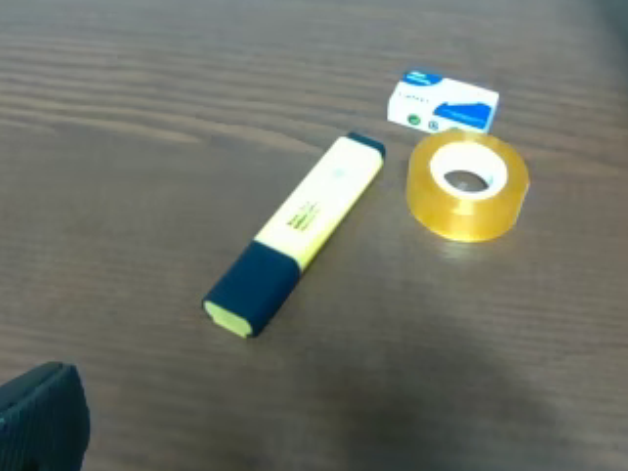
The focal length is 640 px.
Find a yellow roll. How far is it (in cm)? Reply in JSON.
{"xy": [470, 215], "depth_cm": 28.1}
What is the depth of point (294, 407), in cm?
23.0
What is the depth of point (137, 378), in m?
0.23
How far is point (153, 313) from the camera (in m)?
0.25
